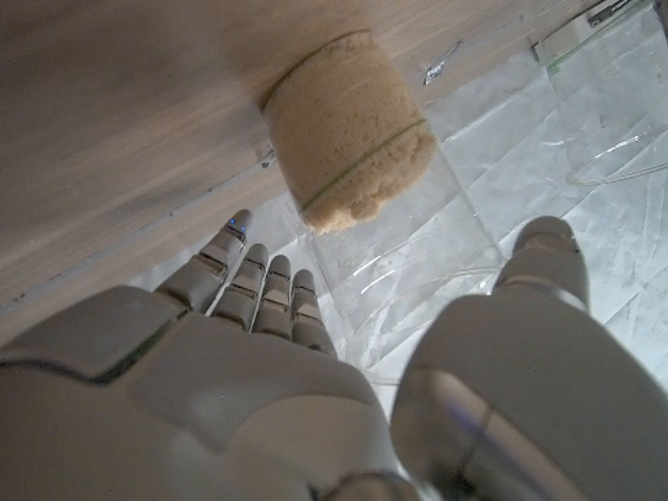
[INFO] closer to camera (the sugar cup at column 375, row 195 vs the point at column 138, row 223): the sugar cup at column 375, row 195
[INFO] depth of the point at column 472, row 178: 63.3 cm
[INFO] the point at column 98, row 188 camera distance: 11.2 cm
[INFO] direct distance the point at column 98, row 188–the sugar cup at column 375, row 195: 10.9 cm
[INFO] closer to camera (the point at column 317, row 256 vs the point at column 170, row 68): the point at column 170, row 68
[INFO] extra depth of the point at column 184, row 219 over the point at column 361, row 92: 13.7 cm
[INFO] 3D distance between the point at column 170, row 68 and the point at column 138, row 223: 14.3 cm
